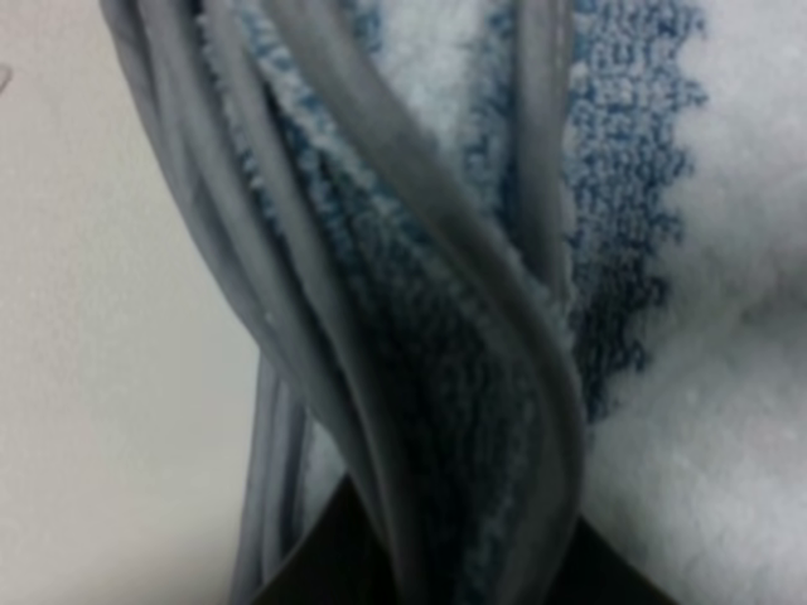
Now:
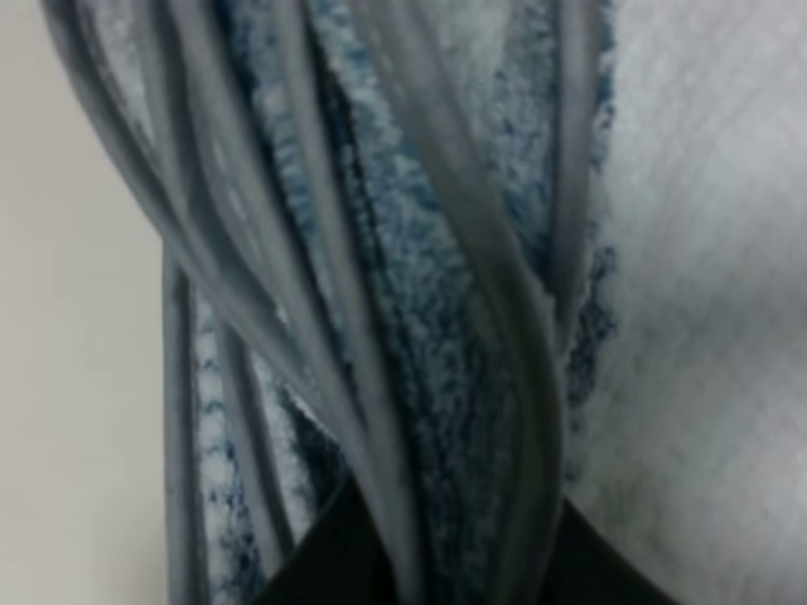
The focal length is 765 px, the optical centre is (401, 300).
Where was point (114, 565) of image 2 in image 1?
out of view
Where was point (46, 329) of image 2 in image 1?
out of view
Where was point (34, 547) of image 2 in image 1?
out of view
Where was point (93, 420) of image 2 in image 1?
out of view
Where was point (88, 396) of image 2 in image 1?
out of view
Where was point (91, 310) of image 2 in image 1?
out of view
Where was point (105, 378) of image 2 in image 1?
out of view
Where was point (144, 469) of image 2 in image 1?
out of view
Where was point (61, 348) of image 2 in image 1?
out of view
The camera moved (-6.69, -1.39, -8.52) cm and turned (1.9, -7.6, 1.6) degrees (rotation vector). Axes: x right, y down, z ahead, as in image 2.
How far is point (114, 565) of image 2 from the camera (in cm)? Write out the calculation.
Same point in image 1: out of view, so can't triangulate
Depth ≈ 17.8 cm
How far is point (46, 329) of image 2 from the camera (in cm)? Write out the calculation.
Same point in image 1: out of view, so can't triangulate
Depth ≈ 17.5 cm
